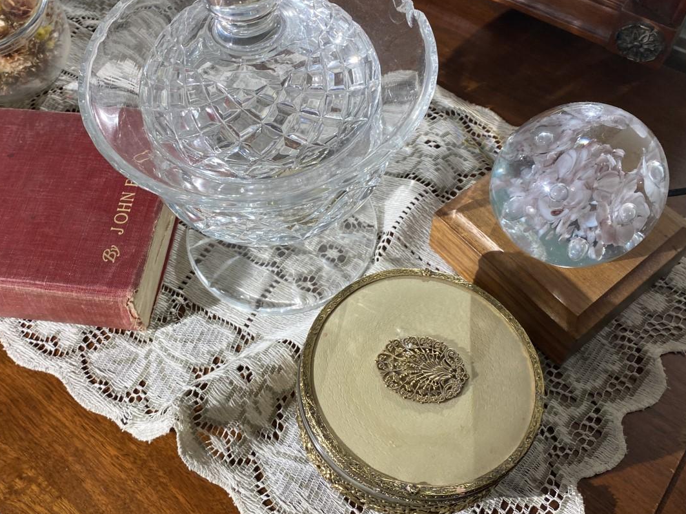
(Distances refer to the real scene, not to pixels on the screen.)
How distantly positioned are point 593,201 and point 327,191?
0.48 ft

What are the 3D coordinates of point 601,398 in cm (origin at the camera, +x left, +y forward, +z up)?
(-16, 46, -9)

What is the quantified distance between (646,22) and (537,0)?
0.08 metres

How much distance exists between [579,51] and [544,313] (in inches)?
10.5

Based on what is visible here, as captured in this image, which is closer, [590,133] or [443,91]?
[590,133]

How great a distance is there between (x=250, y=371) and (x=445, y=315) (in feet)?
0.43

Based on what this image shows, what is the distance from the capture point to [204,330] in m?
0.48

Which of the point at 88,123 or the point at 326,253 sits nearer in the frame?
the point at 88,123

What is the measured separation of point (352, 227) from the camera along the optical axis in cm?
53

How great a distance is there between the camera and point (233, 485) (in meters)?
0.43

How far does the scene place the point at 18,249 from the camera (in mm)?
443

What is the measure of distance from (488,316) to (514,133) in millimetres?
113

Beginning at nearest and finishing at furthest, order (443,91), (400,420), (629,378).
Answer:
(400,420), (629,378), (443,91)

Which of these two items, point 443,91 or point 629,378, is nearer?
point 629,378

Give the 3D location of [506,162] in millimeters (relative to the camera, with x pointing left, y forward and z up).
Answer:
(-95, 439, 56)

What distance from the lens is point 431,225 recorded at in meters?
0.51

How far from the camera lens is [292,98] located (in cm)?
42

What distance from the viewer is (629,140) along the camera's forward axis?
414mm

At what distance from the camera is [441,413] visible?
1.27ft

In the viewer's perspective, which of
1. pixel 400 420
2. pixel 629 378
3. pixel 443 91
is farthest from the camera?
pixel 443 91

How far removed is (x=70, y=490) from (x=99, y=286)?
12 centimetres

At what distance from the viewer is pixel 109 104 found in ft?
1.38

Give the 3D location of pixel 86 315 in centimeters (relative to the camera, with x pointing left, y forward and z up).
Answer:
(16, 46, -4)
